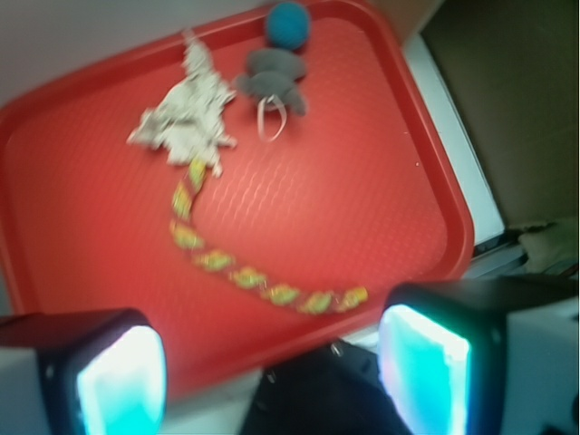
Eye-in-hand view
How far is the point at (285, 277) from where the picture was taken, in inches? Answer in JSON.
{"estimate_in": 10.3}
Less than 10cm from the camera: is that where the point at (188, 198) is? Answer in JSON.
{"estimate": false}
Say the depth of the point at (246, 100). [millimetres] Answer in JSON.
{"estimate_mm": 274}
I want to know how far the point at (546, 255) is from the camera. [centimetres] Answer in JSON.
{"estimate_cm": 26.8}
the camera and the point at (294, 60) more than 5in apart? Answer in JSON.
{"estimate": true}
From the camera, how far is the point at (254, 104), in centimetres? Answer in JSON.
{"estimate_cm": 27.4}
